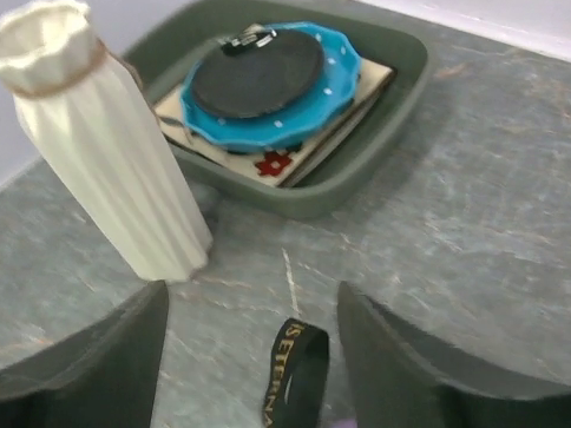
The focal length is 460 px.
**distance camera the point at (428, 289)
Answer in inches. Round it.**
Maybe 15 inches.

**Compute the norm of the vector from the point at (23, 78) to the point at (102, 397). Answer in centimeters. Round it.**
The distance is about 23 centimeters.

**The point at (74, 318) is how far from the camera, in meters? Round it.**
About 0.42 meters from the camera.

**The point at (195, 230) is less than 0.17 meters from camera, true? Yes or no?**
no

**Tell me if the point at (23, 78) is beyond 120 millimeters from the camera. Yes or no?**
yes

